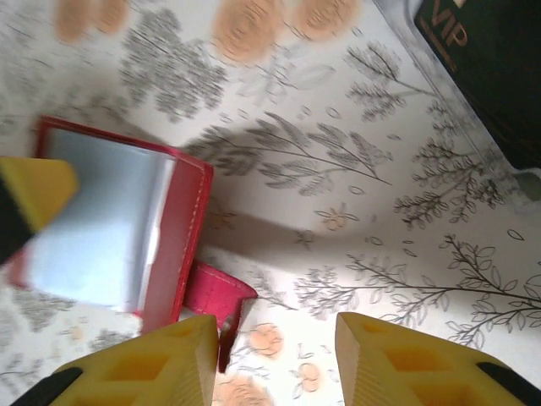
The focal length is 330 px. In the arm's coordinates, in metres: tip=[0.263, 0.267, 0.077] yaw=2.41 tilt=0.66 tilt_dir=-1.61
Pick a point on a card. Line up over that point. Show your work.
Card: at (490, 68)
Going straight down, the gripper lands at: (337, 286)
Error right in the image ≈ 0.060 m
Error up in the image ≈ 0.080 m
Image right, in the arm's axes = (cos(yaw), sin(yaw)) = (cos(2.41), sin(2.41)) = (-0.744, 0.668)
Image up, in the arm's axes = (-sin(yaw), cos(yaw)) = (-0.668, -0.744)
Move = error right × image right + error up × image up = 0.060 × (-0.744, 0.668) + 0.080 × (-0.668, -0.744) = (-0.098, -0.019) m
Target = tip + move = (0.263, 0.267) + (-0.098, -0.019) = (0.165, 0.248) m
Length of the move = √((-0.098)² + (-0.019)²) = 0.100 m
Lined up already (within 0.02 m)? 0.100 ≥ 0.02, so no
